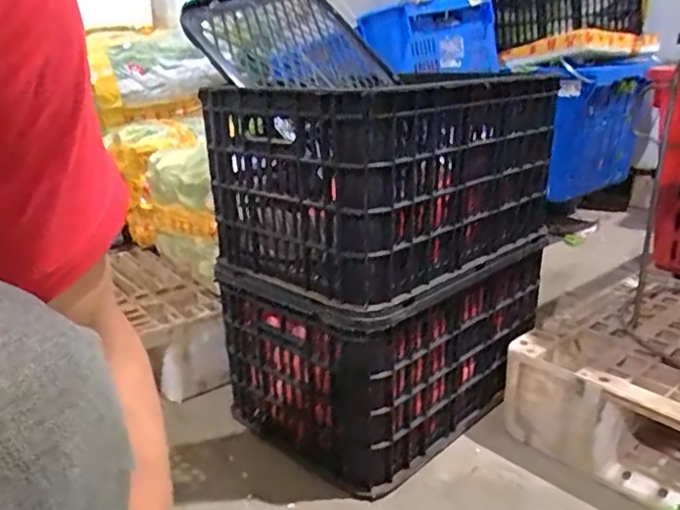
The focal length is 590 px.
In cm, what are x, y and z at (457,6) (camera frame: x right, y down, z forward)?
(27.7, -58.7, 139.9)

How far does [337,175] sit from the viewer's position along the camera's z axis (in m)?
0.685

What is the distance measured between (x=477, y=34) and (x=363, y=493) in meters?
1.215

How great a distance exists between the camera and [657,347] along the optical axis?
2.824ft

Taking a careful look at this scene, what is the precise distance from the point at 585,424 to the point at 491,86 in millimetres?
474

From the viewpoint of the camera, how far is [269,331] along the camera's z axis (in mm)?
855

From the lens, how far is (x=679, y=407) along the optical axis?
2.356 ft

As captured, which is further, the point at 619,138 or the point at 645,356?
the point at 619,138

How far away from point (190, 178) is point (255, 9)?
313 millimetres

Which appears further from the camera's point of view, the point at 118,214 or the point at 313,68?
the point at 313,68

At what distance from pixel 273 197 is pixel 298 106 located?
5.52 inches

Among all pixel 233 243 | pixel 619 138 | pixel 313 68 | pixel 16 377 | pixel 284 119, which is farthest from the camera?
pixel 619 138

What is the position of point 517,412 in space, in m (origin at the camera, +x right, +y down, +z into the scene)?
(0.266, 0.236, 0.887)

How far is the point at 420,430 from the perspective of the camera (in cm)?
85.7

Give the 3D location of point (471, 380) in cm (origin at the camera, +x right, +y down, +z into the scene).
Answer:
(20.7, 19.6, 92.8)

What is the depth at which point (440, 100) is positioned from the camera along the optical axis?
70.7 cm

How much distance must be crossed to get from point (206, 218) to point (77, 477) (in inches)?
34.31

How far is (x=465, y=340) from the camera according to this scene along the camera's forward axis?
0.882 m

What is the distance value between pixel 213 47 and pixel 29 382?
760 mm

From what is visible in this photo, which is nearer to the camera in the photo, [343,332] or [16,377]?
[16,377]

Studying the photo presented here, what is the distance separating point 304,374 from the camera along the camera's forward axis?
2.701 feet

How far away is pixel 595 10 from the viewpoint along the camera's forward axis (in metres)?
1.677

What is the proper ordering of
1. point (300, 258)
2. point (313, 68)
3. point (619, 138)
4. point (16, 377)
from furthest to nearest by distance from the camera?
point (619, 138) → point (313, 68) → point (300, 258) → point (16, 377)
